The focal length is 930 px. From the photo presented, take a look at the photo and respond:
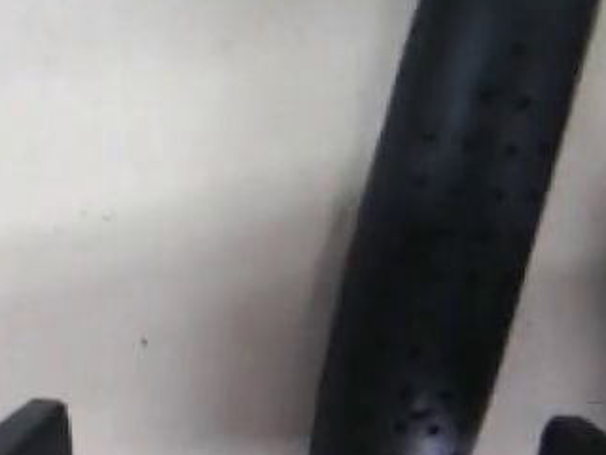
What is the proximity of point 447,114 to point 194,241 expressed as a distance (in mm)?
42

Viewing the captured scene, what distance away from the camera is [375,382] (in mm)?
126

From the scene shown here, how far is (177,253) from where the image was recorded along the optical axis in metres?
0.13

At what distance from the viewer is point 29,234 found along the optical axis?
13.1cm

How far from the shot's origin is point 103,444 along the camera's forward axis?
0.15m

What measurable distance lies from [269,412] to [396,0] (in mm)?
66

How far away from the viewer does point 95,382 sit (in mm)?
143

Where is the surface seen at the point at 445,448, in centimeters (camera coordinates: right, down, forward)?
(2.0, 3.0, 12.8)

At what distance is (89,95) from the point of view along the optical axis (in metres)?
0.12

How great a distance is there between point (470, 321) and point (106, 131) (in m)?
0.05

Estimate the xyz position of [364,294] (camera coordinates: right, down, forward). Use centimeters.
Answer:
(0.8, 0.9, 12.5)

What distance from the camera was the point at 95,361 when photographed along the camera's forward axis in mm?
141

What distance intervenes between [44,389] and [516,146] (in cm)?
7.9

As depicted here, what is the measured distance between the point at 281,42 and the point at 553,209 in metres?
0.04

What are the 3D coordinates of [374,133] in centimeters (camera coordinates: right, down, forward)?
(1.0, -1.3, 12.8)

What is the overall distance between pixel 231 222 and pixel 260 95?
1.9cm

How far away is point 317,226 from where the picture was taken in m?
0.13

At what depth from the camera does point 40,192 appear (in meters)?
0.13
